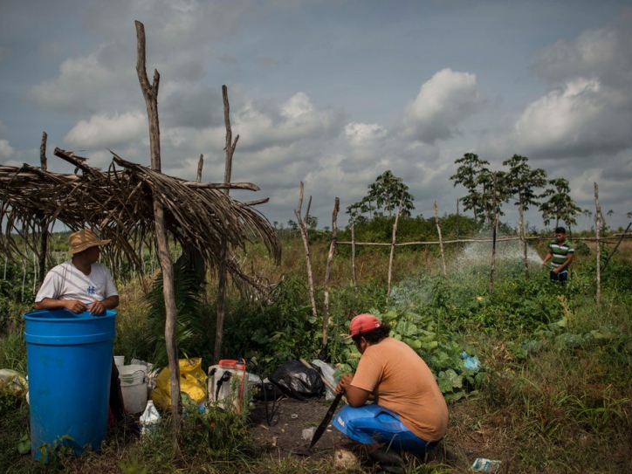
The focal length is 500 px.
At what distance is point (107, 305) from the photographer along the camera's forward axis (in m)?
4.13

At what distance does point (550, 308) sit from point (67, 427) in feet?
21.2

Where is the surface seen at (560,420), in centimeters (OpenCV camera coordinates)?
(215, 161, 447)

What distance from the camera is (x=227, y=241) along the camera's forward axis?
498 cm

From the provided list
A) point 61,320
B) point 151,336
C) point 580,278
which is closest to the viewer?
point 61,320

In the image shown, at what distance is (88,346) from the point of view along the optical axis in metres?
3.66

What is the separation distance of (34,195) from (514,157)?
2574cm

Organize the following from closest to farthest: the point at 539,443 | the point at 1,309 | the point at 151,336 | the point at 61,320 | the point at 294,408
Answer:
the point at 61,320, the point at 539,443, the point at 294,408, the point at 151,336, the point at 1,309

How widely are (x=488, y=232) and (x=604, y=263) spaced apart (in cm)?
525

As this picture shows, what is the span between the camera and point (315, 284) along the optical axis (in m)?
11.6

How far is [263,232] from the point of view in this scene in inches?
200

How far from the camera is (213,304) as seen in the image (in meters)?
7.32

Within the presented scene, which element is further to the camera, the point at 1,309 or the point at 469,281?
the point at 469,281

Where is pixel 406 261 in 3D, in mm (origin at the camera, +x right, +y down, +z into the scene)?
(2395, 653, 13393)

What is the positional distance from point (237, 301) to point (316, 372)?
7.98 ft

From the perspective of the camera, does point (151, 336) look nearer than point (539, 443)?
No

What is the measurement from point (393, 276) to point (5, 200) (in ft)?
27.9

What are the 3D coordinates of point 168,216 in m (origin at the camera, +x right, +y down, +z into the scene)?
(-1.53, -0.22, 5.12)

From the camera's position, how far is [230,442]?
3835 mm

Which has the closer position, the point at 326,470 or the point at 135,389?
the point at 326,470

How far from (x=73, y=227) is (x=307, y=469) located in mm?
3658

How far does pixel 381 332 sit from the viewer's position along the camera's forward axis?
12.3 feet

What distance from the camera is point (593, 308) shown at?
7432 mm
